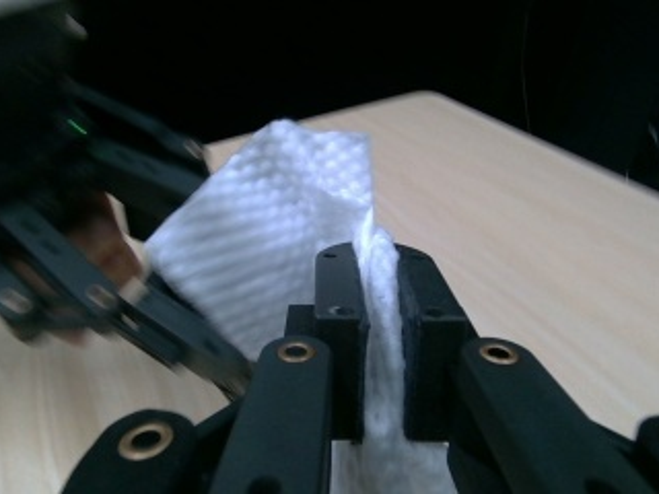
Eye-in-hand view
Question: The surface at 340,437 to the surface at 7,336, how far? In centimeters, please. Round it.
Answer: 30 centimeters

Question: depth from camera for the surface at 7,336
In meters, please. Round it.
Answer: 0.28 meters

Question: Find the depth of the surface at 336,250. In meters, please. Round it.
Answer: 0.10 meters

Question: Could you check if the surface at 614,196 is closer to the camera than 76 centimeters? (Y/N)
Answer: Y

